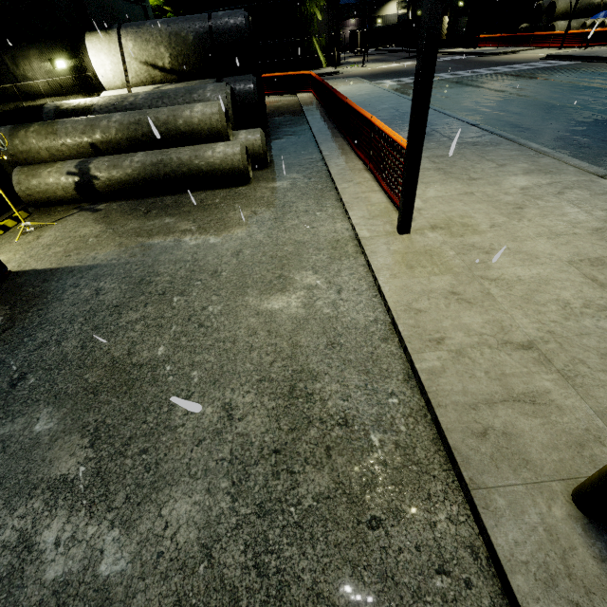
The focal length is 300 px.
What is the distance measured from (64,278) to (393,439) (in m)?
5.69

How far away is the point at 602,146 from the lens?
802 centimetres

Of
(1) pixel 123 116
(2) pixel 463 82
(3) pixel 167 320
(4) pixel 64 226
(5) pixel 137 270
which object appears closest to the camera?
(3) pixel 167 320

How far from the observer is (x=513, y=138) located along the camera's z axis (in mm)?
8258

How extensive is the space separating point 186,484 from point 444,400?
231 cm

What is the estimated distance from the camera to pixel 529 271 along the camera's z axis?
3.95 m

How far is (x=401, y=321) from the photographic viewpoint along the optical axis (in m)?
3.49

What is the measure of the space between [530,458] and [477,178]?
5.99 m

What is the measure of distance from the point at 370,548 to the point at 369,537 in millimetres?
63

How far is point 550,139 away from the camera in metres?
8.83

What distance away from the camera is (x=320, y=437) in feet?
8.84

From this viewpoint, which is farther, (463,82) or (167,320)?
(463,82)

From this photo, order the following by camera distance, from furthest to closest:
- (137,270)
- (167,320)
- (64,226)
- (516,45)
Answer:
(516,45) > (64,226) > (137,270) > (167,320)

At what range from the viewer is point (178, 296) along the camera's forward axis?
4.48 meters

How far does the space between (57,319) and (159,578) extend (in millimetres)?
3774

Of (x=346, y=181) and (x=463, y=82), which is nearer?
(x=346, y=181)

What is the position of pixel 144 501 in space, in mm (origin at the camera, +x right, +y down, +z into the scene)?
(-1274, 1586, 2434)

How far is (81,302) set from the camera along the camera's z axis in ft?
15.1

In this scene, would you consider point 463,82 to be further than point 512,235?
Yes

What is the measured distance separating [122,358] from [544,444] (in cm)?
426

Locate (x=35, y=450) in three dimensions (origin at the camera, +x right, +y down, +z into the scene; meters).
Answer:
(-2.52, 1.38, 2.85)

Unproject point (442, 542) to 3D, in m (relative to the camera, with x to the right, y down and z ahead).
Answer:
(0.95, 1.63, 2.07)

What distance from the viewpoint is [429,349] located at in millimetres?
3145
